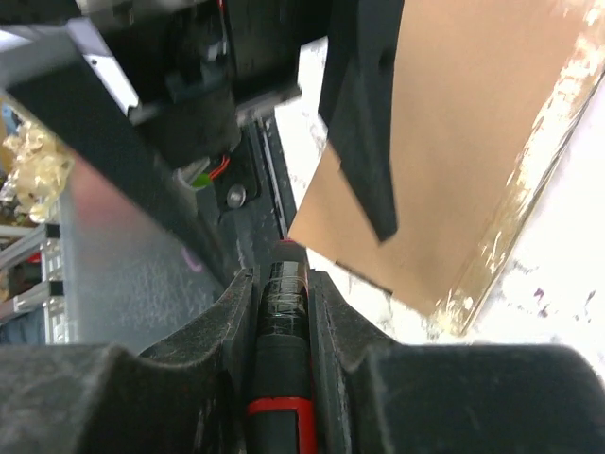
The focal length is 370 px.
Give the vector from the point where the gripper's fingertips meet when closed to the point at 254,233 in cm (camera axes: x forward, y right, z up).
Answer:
(32.1, -5.8, 1.5)

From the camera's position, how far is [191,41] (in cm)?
13.2

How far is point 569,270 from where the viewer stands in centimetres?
29.7

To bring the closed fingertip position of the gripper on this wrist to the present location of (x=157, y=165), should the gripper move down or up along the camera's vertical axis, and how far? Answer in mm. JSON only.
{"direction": "up", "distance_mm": 41}

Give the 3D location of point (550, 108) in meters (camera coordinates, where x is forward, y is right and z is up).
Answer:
(0.263, 0.176, 0.087)

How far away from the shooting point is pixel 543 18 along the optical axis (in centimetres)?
26.9

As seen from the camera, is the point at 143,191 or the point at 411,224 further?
the point at 411,224

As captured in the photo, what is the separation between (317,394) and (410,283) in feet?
0.737

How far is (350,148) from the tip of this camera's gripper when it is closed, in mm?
64

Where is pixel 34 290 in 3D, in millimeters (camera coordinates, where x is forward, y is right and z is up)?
(722, -535, -121)

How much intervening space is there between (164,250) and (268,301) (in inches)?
18.91

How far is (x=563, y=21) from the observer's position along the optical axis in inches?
10.35

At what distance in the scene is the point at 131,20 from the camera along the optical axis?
0.110 m

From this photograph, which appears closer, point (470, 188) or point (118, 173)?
point (118, 173)

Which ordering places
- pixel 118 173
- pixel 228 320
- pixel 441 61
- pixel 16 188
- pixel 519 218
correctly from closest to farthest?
pixel 228 320 → pixel 118 173 → pixel 519 218 → pixel 441 61 → pixel 16 188

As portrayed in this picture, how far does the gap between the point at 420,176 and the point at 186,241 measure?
22.3 cm

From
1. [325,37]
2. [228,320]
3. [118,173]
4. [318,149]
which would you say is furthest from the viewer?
[318,149]

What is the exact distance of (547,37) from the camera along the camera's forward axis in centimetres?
26.7

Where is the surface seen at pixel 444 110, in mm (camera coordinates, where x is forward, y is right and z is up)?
(301, 114, 97)

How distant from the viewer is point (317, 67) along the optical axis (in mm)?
448

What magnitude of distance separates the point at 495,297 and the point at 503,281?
0.016 m

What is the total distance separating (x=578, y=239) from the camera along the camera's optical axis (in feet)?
0.971

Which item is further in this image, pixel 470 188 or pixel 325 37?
pixel 470 188

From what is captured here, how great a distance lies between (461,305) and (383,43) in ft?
0.704

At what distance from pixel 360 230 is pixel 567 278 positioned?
0.562 ft

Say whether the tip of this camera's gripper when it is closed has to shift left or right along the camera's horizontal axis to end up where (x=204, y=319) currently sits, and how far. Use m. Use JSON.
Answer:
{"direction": "left", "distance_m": 0.019}

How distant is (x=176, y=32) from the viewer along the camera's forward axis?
0.414ft
